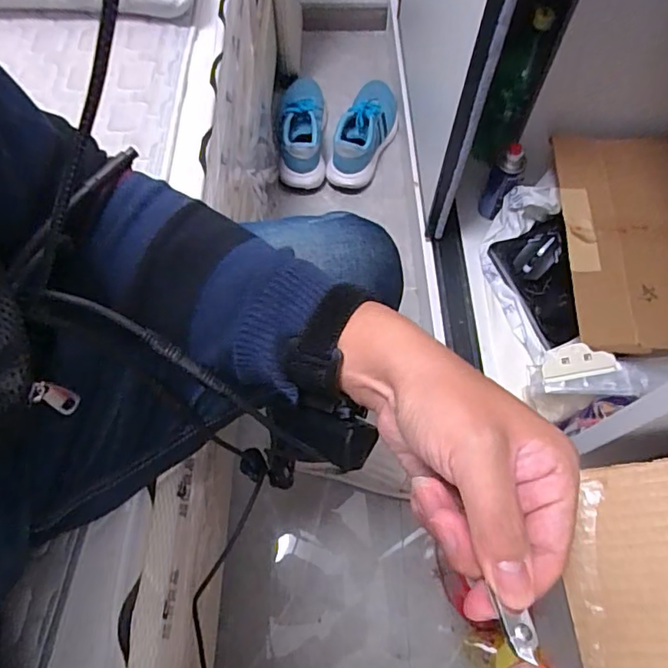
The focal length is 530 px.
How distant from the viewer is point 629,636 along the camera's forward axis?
0.286 metres

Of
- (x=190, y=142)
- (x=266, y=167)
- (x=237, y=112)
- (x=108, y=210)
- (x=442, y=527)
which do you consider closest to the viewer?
(x=442, y=527)

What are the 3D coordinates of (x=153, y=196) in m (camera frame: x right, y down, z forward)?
(-0.117, -0.089, 0.345)

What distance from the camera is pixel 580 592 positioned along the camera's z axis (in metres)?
0.302

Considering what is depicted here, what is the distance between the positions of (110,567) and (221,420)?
0.148m

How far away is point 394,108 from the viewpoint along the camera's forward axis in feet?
4.158

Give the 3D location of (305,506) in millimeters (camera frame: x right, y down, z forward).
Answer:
(-49, 291, 898)

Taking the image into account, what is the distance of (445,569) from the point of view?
85.0 centimetres

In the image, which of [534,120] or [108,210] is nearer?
[108,210]

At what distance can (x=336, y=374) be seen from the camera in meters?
0.311

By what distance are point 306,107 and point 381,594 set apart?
987mm

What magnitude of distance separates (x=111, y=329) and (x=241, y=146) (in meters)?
0.558

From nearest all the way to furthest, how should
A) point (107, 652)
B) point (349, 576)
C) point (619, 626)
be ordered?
point (619, 626)
point (107, 652)
point (349, 576)

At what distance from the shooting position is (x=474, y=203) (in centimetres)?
101.3

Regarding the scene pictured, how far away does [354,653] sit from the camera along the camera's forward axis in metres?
0.827

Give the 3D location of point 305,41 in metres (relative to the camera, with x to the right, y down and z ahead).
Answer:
(-0.074, -0.775, 1.412)

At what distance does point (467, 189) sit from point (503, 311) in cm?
25.7

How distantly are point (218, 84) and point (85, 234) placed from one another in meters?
0.447

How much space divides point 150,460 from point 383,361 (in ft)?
0.774

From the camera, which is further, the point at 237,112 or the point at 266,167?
the point at 266,167

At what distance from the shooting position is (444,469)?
0.252m

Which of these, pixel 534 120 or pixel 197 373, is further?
pixel 534 120

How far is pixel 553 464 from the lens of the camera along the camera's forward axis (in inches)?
9.85
